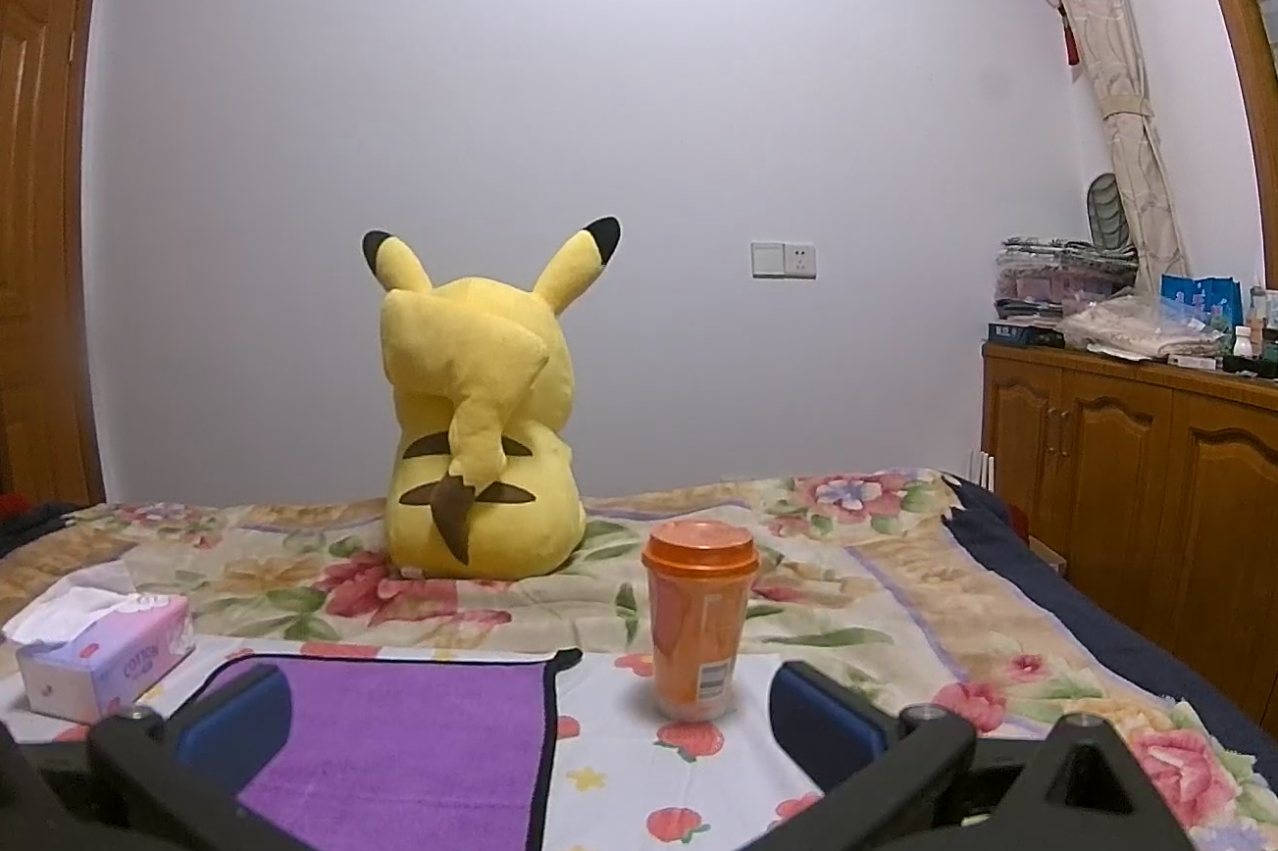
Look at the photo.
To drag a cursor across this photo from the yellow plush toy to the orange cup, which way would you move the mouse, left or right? right
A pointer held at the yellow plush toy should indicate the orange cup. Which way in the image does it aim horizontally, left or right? right
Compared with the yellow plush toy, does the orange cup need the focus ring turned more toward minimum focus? yes
